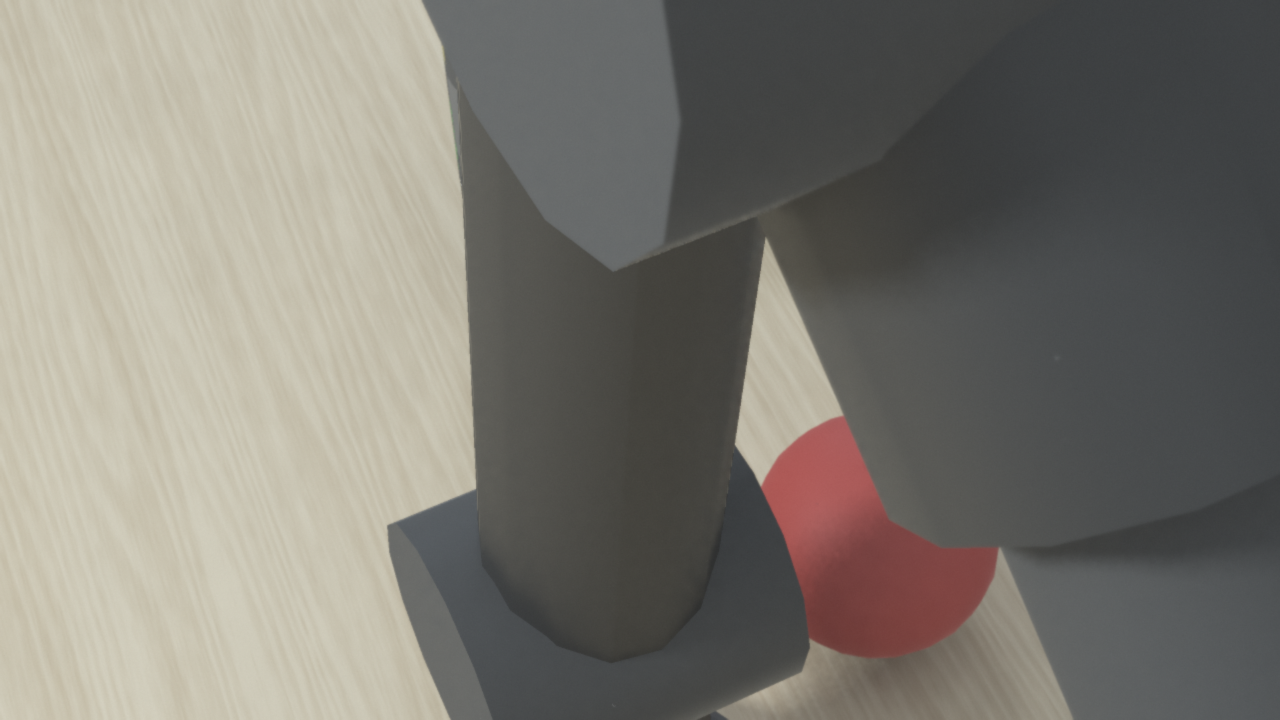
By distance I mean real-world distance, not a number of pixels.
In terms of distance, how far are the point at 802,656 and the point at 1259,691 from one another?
0.373 meters

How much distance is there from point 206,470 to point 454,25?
23.91 inches

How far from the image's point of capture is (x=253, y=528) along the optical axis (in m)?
0.790

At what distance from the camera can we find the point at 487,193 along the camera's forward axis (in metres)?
0.404

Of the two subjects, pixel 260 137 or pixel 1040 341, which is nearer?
pixel 1040 341

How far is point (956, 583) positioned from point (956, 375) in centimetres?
51.8

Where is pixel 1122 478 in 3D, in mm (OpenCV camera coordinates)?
(41, 10, 192)

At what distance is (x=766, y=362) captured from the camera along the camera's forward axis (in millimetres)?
831

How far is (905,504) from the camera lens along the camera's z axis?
212 mm

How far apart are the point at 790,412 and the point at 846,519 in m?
0.121

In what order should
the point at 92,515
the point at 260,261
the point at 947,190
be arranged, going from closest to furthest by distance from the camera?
the point at 947,190
the point at 92,515
the point at 260,261

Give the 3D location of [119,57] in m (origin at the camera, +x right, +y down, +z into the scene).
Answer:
(-0.219, -0.127, 0.950)

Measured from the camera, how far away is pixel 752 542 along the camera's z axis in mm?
555

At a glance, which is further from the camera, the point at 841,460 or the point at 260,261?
the point at 260,261

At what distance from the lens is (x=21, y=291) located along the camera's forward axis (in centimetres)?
86.6

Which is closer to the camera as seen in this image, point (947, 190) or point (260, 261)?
point (947, 190)

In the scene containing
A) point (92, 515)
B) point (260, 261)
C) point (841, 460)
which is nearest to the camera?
point (841, 460)

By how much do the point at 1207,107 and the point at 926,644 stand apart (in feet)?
1.802

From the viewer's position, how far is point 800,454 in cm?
71.9

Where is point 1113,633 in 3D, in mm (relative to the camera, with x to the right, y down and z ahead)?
(44, 25, 209)

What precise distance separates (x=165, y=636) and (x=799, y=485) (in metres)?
0.223

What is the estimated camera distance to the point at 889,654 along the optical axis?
0.720 meters

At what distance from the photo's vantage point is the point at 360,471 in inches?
31.66
